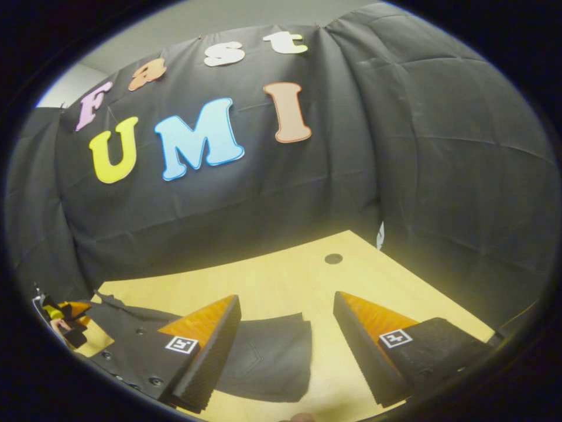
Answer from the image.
Q1. Does the camera see the spot at pixel [268, 116] at a greater distance than the spot at pixel [359, 147]? Answer in JSON.
A1. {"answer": false}

Q2. Give me the range from the camera to the spot at pixel [135, 175]. Measure in centimetres. Answer in JSON.
A2. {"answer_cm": 61.9}

Q3. Depth of the spot at pixel [371, 101] minus depth of the spot at pixel [263, 298] in centimetres? Answer in JSON.
A3. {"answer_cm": 22.0}

